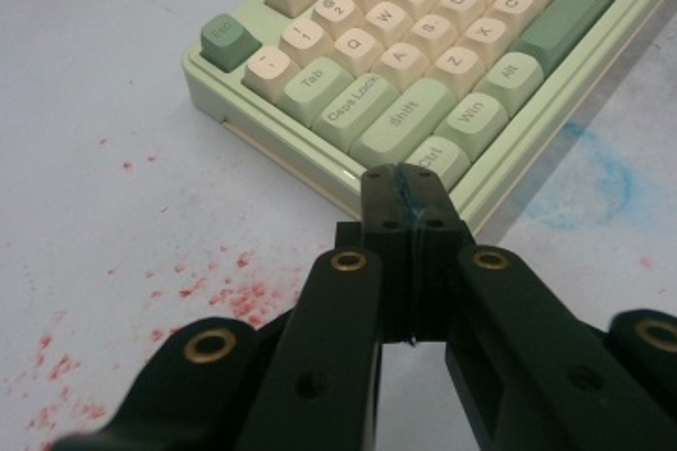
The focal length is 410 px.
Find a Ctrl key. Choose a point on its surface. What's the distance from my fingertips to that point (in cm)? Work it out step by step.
Where the fingertips would meet: pixel (392, 208), depth ≈ 10.8 cm
Ctrl key: pixel (437, 158), depth ≈ 13.3 cm
Ahead = object depth - fingertip depth = 13.3 - 10.8 = 2.5 cm
Right of the fingertips ≈ 1.6 cm
Down from the fingertips ≈ -1.7 cm
Straight-line distance = √(ahead² + right² + down²) = √(2.5² + 1.6² + (-1.7)²) = 3.4 cm
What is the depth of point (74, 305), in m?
0.16
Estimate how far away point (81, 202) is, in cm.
18.3
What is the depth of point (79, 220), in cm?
17.8
